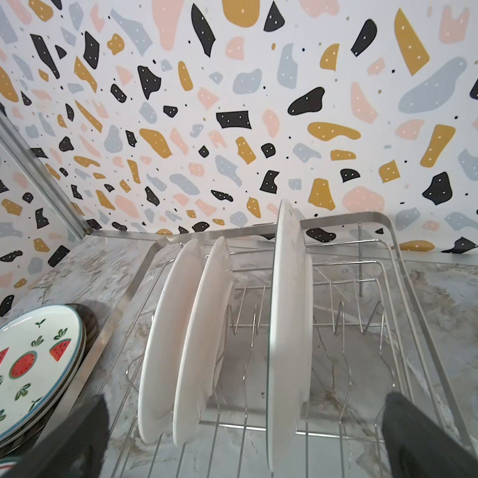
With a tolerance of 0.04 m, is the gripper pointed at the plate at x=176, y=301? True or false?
False
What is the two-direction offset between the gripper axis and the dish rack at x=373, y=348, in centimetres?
Right 15.0 cm, then down 15.5 cm
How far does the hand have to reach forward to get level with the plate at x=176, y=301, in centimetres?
11.9 cm
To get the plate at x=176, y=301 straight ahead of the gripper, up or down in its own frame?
Down
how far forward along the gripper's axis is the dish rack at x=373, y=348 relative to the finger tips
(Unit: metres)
0.177 m
